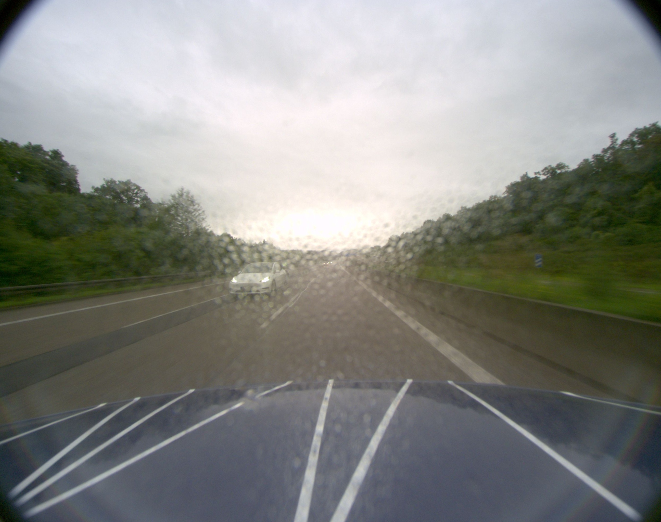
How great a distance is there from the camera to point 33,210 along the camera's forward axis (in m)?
22.7

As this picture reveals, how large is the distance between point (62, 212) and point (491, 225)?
274 feet

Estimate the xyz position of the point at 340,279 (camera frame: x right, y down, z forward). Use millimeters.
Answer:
(786, 1393, 20776)

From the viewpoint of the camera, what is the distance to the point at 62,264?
45.1 feet

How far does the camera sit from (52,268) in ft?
43.5

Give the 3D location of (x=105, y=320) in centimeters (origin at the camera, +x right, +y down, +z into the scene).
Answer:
(-720, 179, 737)

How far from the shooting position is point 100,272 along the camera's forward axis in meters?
16.1

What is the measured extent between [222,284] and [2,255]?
10724mm

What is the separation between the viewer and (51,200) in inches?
1029

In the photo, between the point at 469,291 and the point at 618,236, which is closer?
the point at 469,291

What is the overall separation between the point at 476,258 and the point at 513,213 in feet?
46.2

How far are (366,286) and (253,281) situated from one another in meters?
7.17

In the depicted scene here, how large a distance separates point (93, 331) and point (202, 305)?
11.7ft

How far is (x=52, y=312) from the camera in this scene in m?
8.75

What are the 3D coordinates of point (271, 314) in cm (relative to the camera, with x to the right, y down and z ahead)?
(-195, 165, 753)

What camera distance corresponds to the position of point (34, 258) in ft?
41.6

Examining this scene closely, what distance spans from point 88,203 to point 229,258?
21.6m

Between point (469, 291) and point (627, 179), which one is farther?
point (627, 179)

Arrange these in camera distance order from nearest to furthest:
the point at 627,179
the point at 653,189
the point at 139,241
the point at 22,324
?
the point at 22,324
the point at 139,241
the point at 653,189
the point at 627,179

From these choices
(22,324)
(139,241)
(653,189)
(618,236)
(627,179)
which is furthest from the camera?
(627,179)

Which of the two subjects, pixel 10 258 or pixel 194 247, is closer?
pixel 10 258

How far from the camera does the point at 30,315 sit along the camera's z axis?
8.37 metres

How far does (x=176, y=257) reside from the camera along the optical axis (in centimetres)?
2393
